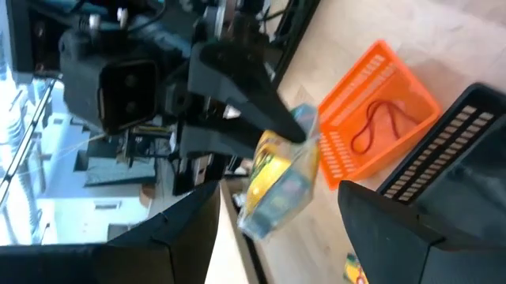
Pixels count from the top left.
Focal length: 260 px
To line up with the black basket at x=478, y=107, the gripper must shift right.
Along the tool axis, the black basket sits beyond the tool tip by 11.6 cm.
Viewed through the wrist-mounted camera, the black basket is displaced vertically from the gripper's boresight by 1.2 cm up.
